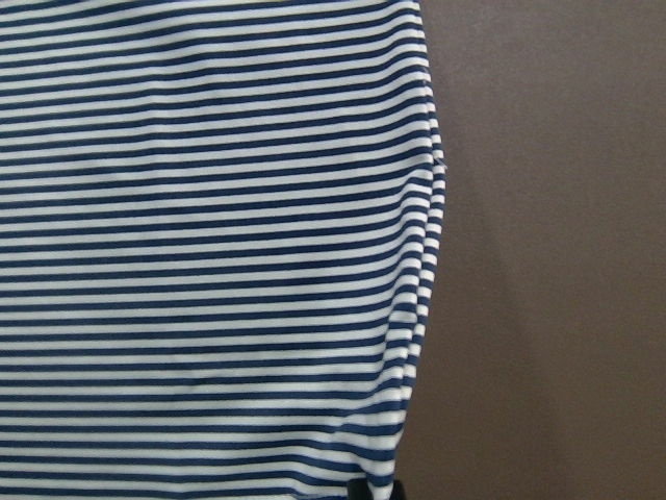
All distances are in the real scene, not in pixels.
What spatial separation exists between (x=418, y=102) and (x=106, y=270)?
0.475 ft

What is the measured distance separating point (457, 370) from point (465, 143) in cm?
8.9

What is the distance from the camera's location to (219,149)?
203mm

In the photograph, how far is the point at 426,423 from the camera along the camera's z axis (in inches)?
7.31

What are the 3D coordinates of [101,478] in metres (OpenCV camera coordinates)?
(-0.090, 0.089, 0.185)

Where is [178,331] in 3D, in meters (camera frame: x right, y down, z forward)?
(-0.063, 0.034, 0.194)

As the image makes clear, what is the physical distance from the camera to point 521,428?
184mm

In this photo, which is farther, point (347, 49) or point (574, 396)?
point (347, 49)

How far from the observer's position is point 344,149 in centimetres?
19.6

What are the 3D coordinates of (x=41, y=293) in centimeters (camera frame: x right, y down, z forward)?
(-12.3, 1.9, 20.2)

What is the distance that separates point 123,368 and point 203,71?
0.128 metres

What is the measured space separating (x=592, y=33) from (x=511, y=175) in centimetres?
6.5

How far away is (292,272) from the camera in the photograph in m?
0.191

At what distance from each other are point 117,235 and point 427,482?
0.159 m

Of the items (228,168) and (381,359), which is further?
(228,168)

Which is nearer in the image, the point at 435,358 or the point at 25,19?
the point at 435,358

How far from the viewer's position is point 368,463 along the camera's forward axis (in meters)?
0.157

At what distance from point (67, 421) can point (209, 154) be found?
122mm

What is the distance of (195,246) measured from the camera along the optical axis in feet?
0.652

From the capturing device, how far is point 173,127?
206 mm

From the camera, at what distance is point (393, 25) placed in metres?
0.197
